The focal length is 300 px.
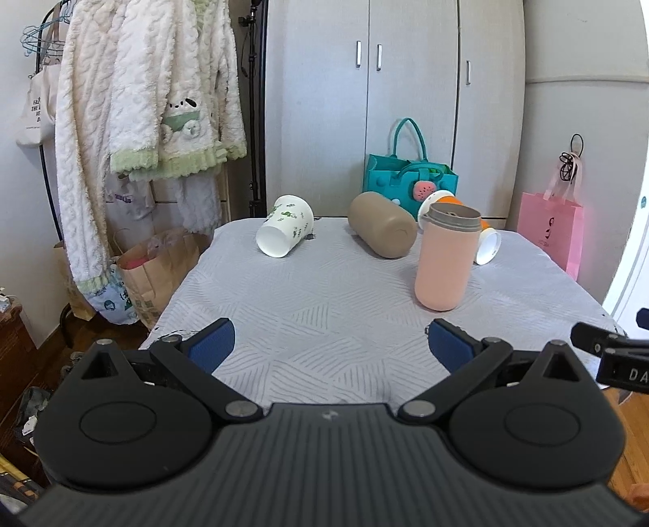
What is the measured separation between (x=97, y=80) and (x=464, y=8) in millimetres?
1248

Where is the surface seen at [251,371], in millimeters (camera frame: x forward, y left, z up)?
(233, 64, -99)

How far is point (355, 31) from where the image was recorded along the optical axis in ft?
2.665

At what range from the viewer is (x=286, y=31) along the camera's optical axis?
792 mm

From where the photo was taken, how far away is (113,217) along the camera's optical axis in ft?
3.670

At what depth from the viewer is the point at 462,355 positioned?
10.5 cm

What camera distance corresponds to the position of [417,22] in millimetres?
804

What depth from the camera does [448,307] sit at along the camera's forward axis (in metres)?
0.316

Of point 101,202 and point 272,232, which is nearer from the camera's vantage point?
point 272,232

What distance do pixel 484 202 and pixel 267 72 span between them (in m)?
0.973

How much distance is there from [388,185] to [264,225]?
1.826ft

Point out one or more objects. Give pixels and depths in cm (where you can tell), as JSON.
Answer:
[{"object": "orange cup", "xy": [483, 239]}, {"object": "pink tumbler", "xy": [444, 260], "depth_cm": 29.0}, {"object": "tan cup", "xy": [381, 229], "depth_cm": 40.2}]

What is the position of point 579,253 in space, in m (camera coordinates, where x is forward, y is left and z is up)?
(0.723, -0.801, -0.008)

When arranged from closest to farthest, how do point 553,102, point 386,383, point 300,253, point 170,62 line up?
1. point 386,383
2. point 300,253
3. point 170,62
4. point 553,102

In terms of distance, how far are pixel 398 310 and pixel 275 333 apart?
5.26 inches

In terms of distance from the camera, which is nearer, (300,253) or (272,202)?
(300,253)

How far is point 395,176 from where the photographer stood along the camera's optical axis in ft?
2.773

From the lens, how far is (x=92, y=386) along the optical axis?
0.054m
